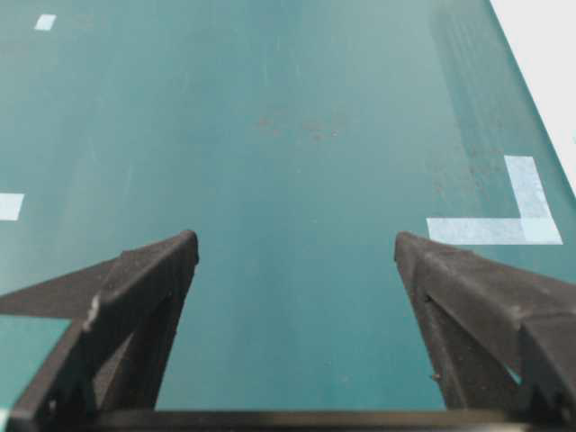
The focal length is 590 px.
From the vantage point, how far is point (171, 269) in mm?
129

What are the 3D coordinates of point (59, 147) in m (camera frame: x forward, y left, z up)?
(0.340, 0.131, 0.045)

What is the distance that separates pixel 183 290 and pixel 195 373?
0.438ft

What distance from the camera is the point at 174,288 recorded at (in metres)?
0.132

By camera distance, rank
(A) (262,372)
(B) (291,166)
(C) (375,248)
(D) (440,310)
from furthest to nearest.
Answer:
(B) (291,166) → (C) (375,248) → (A) (262,372) → (D) (440,310)

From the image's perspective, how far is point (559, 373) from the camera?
78 millimetres

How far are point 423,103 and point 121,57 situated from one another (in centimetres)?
20.4

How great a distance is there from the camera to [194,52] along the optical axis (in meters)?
0.400

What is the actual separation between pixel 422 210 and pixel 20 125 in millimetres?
242

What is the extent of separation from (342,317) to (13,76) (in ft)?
0.861

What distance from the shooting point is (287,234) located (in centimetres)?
31.2

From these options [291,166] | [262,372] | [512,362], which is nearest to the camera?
[512,362]

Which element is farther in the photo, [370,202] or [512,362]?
[370,202]

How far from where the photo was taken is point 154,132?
35.2cm

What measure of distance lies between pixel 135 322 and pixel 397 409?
18.1cm

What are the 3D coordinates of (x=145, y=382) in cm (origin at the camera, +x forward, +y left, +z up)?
(12.0, 2.9, -3.3)

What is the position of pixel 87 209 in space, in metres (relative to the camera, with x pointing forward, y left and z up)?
(0.314, 0.106, 0.008)

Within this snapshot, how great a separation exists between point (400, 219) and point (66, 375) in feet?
0.856

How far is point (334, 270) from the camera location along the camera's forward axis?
0.985 feet

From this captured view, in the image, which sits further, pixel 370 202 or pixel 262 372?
pixel 370 202

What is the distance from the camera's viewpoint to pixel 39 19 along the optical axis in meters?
0.414

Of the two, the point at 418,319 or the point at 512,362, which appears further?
the point at 418,319

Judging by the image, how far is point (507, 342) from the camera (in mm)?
93
